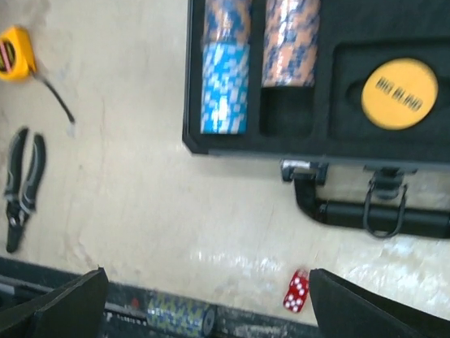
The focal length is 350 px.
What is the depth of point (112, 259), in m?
0.424
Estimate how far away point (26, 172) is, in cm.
46.6
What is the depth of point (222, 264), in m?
0.366
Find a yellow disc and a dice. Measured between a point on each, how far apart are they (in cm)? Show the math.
Yellow disc: at (401, 86), depth ~ 25.1 cm
Dice: at (299, 286), depth ~ 31.7 cm
Difference across the image ~ 17.2 cm
Depth difference = 31.7 - 25.1 = 6.6 cm
Total distance = sqrt(difference across the image**2 + depth difference**2) = sqrt(17.2**2 + 6.6**2) = 18.4 cm
